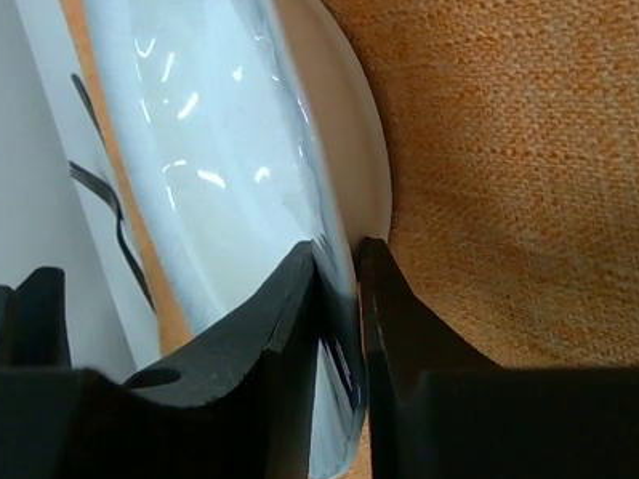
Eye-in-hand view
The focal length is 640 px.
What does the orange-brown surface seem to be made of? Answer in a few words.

Woven fabric

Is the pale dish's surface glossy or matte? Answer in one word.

Glossy

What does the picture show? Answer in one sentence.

A dark gripper is holding the rim of a shiny, pale dish above an orange-brown surface, with a dark cable visible on the left.

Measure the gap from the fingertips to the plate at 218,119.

about 8.4 centimeters

